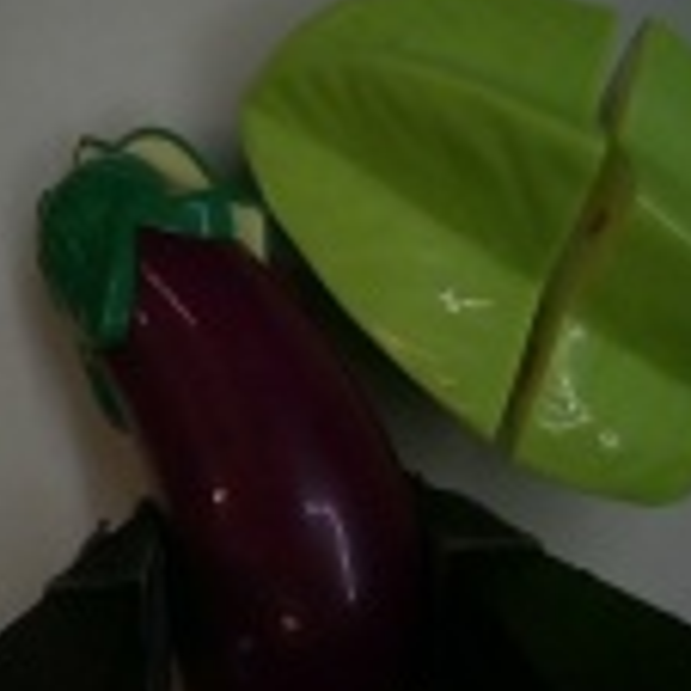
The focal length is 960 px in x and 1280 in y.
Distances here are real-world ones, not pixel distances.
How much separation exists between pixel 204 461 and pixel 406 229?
0.036 m

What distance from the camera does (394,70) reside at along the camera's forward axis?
5.01 inches

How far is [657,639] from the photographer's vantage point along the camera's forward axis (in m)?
0.096

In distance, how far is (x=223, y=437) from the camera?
0.395ft

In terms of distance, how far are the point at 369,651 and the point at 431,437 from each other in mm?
45

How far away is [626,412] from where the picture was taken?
132 mm

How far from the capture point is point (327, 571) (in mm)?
117

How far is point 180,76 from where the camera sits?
0.491 feet

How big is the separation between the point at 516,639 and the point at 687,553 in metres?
0.074

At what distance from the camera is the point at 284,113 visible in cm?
13.4

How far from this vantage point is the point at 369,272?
13.0cm

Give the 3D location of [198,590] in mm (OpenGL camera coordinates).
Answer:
(-19, -23, -121)

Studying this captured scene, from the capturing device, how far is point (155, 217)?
0.421 ft

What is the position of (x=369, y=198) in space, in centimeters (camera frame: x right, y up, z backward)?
(0.3, 1.5, -13.2)

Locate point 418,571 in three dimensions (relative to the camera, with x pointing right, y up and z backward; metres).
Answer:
(0.009, -0.022, -0.125)
